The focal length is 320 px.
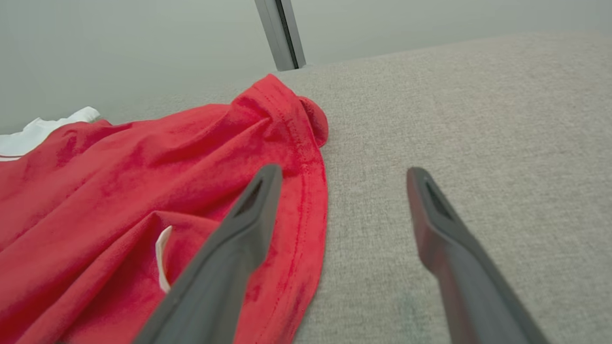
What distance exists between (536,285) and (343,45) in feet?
1.881

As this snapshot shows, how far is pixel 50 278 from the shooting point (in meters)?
0.166

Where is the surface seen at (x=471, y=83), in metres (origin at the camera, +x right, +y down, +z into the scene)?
(0.139, -0.075, 0.252)

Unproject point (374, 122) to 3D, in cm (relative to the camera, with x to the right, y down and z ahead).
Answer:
(5.2, -3.8, 23.8)

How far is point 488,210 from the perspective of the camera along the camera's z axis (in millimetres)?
159

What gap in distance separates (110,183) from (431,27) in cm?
58.0

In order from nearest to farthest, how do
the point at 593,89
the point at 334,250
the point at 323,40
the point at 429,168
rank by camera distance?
the point at 334,250 < the point at 429,168 < the point at 593,89 < the point at 323,40

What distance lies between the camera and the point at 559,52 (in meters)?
0.264

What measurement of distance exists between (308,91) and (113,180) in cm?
17.5

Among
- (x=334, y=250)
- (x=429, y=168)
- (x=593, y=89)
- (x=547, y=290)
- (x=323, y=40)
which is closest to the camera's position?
(x=547, y=290)

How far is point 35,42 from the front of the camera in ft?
2.224

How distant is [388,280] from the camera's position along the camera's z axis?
148 mm

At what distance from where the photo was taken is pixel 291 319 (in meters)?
0.140

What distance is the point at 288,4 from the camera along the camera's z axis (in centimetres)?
57.7

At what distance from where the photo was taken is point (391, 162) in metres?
0.202

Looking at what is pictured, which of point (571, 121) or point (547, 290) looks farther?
point (571, 121)

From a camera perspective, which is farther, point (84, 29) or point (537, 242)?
point (84, 29)

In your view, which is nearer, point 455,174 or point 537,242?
point 537,242

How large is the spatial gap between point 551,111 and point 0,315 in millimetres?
339

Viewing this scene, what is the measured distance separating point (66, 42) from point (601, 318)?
0.875 metres

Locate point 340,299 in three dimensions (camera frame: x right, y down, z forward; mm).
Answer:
(16, 58, 147)

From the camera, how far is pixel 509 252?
141 millimetres

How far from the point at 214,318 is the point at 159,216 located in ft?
0.415
